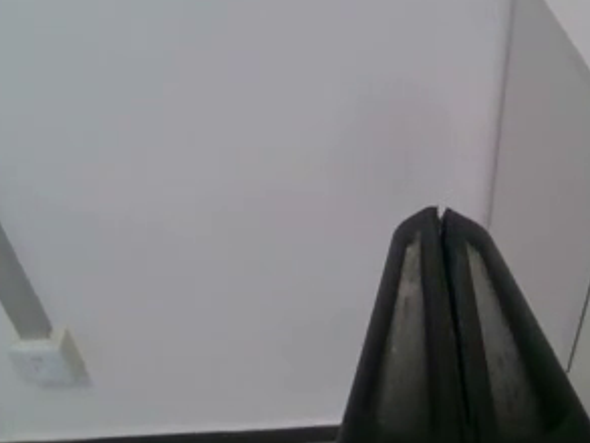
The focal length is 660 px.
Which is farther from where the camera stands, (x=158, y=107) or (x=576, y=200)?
(x=158, y=107)

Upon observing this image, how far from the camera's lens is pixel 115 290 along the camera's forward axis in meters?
0.67

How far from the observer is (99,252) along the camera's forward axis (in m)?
0.65

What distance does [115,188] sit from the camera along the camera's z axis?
60.1 cm

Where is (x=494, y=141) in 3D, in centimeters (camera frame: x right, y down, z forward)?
(17.2, -6.9, 55.5)

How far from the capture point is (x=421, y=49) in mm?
514

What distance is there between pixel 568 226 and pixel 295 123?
258 mm

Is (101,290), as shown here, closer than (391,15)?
No

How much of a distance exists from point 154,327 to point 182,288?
6.5 cm

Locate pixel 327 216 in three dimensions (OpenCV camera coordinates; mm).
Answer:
(30, -4, 610)

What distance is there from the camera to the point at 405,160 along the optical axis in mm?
572

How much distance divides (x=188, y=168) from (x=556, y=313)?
1.090ft

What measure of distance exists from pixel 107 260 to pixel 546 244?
1.354 feet

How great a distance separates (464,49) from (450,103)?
0.152 ft

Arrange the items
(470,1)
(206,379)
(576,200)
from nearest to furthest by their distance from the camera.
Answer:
(576,200), (470,1), (206,379)

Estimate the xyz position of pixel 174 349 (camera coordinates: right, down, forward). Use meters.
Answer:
(-0.128, 0.138, 0.722)

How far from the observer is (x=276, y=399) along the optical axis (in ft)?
2.53

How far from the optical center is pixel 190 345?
719mm

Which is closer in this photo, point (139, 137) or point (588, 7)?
point (588, 7)

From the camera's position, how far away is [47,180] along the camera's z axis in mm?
599

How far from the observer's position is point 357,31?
50.8 cm

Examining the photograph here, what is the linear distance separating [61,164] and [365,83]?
0.27 meters

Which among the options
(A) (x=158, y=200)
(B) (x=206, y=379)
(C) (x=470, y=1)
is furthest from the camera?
(B) (x=206, y=379)
